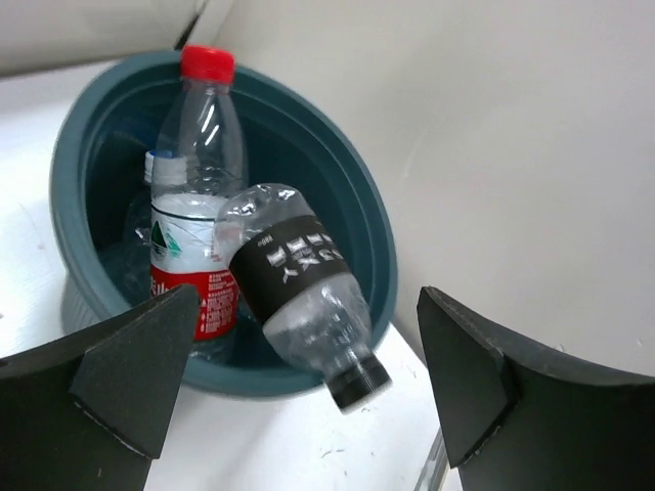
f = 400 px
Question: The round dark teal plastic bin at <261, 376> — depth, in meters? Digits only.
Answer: 0.210

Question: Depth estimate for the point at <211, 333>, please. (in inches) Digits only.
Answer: 10.5

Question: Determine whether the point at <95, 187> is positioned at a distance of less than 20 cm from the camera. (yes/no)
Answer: no

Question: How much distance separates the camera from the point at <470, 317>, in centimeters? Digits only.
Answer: 10.8

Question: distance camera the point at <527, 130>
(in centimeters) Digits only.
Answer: 46.8

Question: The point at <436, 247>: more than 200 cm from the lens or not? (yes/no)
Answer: no

